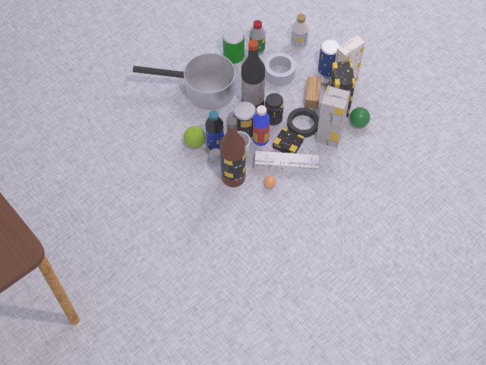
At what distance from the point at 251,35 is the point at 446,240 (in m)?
0.941

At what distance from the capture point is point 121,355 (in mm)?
2059

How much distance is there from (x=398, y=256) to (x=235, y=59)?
88.6 centimetres

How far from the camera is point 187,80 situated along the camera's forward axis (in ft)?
8.283

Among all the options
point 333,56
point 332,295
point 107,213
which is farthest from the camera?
point 333,56

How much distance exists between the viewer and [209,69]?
2.563 metres

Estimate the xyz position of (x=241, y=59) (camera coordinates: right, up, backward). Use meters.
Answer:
(-0.007, 0.426, -2.588)

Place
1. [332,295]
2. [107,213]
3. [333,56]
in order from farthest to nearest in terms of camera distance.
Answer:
1. [333,56]
2. [107,213]
3. [332,295]

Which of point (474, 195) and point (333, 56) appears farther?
point (333, 56)

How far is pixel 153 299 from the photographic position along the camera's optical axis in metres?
2.143

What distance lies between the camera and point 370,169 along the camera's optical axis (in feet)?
7.766

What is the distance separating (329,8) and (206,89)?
0.579 meters

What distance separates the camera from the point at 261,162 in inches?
92.23

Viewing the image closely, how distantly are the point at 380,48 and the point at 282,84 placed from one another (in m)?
0.388

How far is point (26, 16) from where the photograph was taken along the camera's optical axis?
8.921 ft

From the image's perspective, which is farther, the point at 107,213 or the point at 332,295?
the point at 107,213

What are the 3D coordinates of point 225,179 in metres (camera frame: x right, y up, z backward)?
(-0.055, 0.011, -2.313)

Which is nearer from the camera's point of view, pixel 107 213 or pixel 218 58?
pixel 107 213

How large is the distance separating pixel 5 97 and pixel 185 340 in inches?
42.10

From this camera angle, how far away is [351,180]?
2.347 meters

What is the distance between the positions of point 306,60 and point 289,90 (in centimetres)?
14.8

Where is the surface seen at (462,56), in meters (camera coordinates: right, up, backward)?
(0.770, 0.440, -2.607)

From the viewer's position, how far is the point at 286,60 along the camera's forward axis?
2.558 metres
